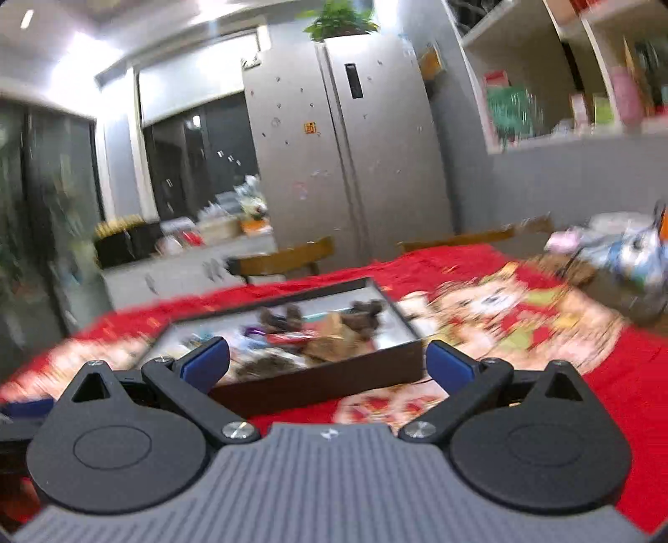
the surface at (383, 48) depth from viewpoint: 1339 mm
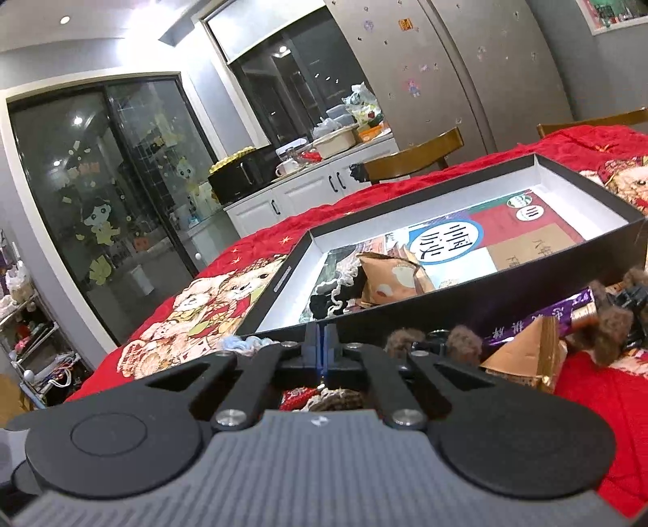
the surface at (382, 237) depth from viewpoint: 359 mm
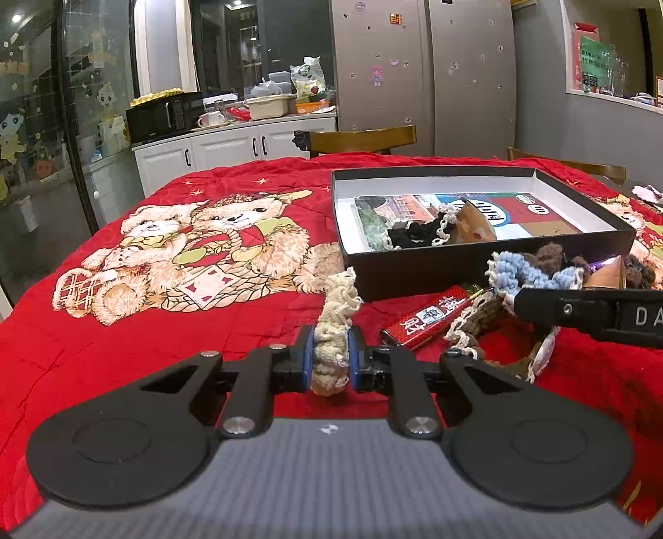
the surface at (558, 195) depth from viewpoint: 344 mm
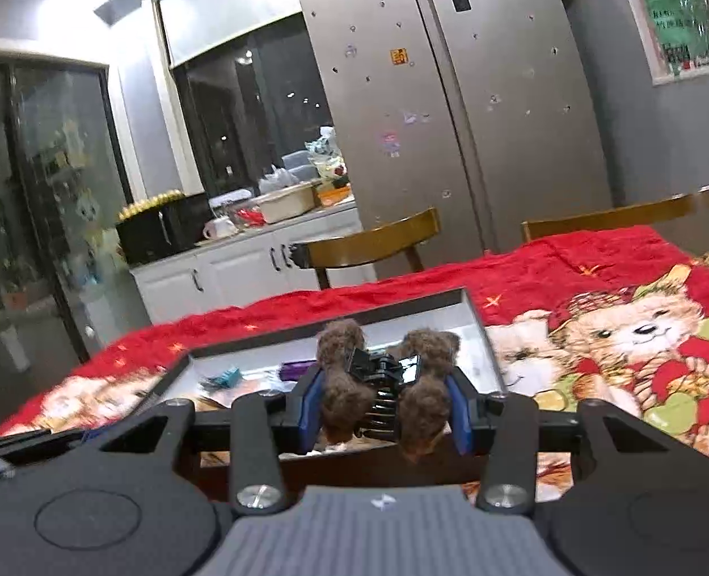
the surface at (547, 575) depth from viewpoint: 38 mm
